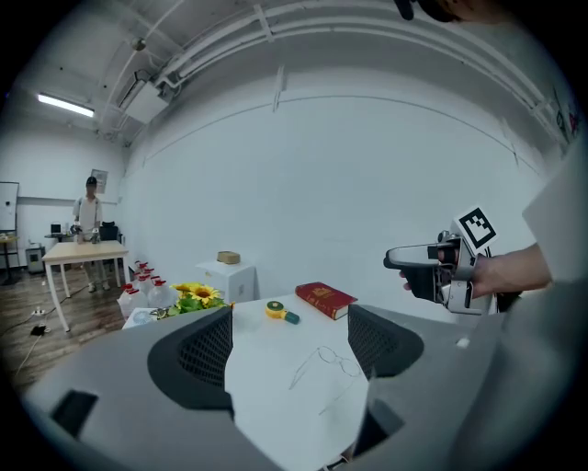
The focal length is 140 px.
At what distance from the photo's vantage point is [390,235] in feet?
2.479

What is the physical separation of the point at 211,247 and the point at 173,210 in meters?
0.806

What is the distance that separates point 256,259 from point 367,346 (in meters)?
1.007

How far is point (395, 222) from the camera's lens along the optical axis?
29.34 inches

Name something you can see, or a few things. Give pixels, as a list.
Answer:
- glasses (331, 361)

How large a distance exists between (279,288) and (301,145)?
1.044 metres

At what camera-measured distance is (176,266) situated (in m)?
1.322

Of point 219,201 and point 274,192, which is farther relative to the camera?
point 219,201

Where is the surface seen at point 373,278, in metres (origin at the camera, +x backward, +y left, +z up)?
(-0.789, -0.508, -0.272)

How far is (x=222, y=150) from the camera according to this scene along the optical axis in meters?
1.085

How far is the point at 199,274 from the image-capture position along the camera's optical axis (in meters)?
0.779

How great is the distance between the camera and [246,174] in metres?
1.016

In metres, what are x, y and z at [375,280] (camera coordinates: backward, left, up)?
(-0.787, -0.521, -0.284)

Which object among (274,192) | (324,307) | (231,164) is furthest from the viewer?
(231,164)

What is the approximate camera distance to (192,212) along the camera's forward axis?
3.949ft

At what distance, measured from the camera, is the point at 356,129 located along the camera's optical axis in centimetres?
78.5

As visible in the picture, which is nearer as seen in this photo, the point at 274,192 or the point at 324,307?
the point at 324,307

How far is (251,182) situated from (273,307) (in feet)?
2.898
